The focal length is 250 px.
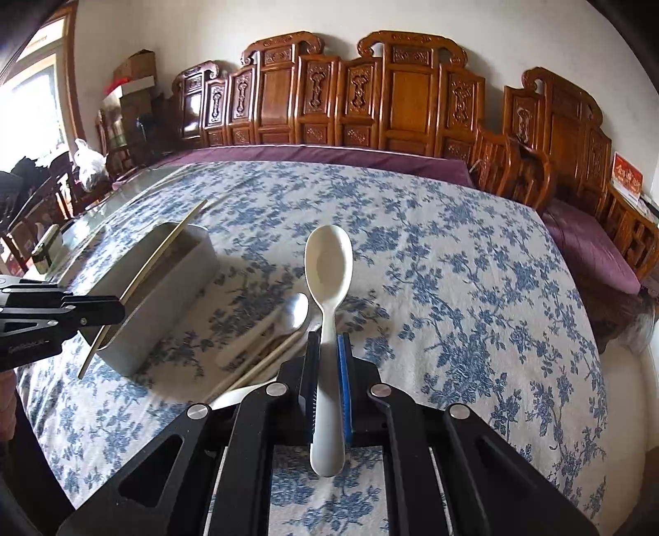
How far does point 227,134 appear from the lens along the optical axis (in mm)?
1308

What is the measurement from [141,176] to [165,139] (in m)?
1.090

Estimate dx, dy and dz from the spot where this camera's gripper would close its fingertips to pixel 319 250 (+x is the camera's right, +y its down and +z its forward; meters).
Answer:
(-0.007, -0.056, 0.048)

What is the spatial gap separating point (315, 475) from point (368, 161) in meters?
1.007

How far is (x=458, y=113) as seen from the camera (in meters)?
0.856

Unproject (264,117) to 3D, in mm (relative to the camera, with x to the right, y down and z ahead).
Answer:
(-358, -904, 1187)

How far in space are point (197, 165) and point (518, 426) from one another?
0.944m

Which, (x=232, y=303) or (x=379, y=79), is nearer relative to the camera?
(x=232, y=303)

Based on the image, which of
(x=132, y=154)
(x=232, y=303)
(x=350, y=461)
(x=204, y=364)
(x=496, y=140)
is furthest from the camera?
(x=132, y=154)

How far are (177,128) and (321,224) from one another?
1.828 metres

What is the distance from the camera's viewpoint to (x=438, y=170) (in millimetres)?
869

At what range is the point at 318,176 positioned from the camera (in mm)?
536

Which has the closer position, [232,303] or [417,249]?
[232,303]

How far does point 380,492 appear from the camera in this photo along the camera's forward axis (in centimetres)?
13.7

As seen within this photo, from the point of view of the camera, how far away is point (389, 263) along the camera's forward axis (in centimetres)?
32.0

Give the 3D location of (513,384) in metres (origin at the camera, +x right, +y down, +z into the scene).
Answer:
(0.184, 0.105, 0.186)

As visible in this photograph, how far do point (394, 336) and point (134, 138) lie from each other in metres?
2.045

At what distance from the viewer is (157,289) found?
0.223 metres

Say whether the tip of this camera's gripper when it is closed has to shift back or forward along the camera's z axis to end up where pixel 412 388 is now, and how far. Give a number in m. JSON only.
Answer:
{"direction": "forward", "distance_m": 0.071}

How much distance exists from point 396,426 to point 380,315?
202 mm

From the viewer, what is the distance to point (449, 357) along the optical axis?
0.717 feet

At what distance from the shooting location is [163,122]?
1.397 meters

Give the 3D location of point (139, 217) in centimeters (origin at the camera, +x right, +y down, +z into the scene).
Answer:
(-44.6, -14.3, 46.8)

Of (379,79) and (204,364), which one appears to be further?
(379,79)

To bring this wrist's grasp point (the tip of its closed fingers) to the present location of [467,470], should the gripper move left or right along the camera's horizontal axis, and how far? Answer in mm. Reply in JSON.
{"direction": "right", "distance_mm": 34}

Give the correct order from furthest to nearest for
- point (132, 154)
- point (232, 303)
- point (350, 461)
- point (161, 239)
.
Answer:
1. point (132, 154)
2. point (161, 239)
3. point (232, 303)
4. point (350, 461)

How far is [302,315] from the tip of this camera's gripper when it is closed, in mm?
115
